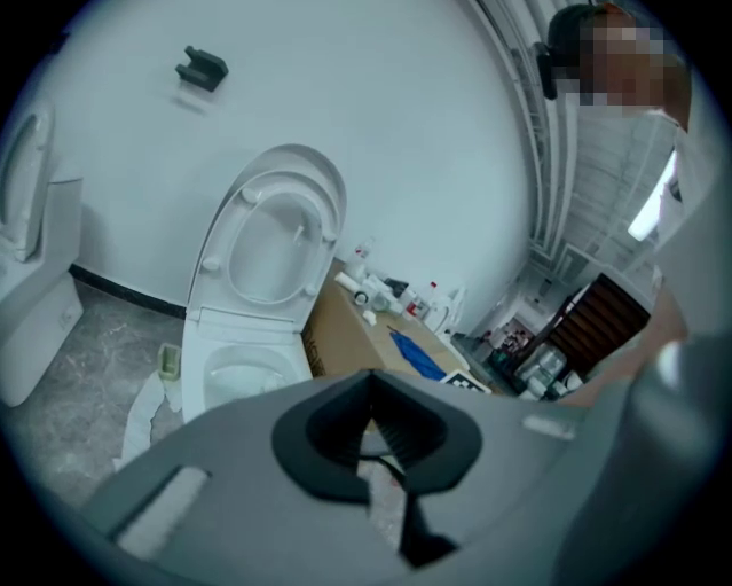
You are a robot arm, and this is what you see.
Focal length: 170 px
Check if the bowl at (246,372) is closer to camera than the point at (461,333). Yes.
Could you work out the distance between the point at (486,218) and the bowl at (246,372)? Tell me briefly. They're about 204.5 centimeters apart.
What depth would a depth sensor at the camera report for the point at (238,216)? Tell me briefly. Roughly 33.3 centimeters.
